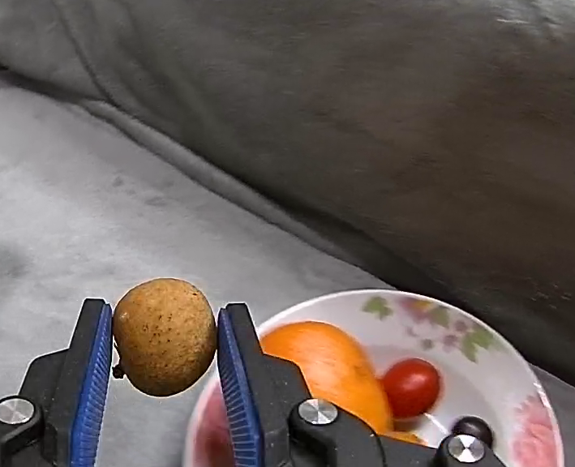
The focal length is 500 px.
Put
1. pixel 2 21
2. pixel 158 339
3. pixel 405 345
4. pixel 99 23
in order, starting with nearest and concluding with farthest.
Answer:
pixel 158 339 → pixel 405 345 → pixel 99 23 → pixel 2 21

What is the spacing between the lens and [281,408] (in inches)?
3.45

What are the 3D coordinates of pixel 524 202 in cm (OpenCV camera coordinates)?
(11.8, -1.2, 22.6)

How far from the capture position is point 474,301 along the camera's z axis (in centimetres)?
27.7

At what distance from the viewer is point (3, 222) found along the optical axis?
286 mm

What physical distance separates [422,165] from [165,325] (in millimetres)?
169

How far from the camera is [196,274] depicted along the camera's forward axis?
28.4cm

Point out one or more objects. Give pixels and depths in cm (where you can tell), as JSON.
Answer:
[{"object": "floral bowl", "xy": [533, 432], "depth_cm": 21.5}, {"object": "small tan speckled fruit", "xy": [164, 337], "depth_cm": 11.3}, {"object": "small dark fruit", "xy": [471, 427]}, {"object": "cherry tomato", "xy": [412, 386], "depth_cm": 22.3}]

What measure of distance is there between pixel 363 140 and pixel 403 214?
4.6 centimetres

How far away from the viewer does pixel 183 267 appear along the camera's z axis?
28.5cm

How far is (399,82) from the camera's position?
223mm

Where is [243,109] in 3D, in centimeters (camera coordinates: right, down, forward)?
(-2.4, -7.2, 28.3)

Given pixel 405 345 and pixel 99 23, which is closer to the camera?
pixel 405 345

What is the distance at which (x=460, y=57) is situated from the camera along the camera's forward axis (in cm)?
20.1

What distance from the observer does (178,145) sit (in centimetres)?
35.6

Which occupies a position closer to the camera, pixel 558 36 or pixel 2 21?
pixel 558 36

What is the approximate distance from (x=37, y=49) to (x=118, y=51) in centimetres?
9.6

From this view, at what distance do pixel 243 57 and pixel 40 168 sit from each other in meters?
0.174
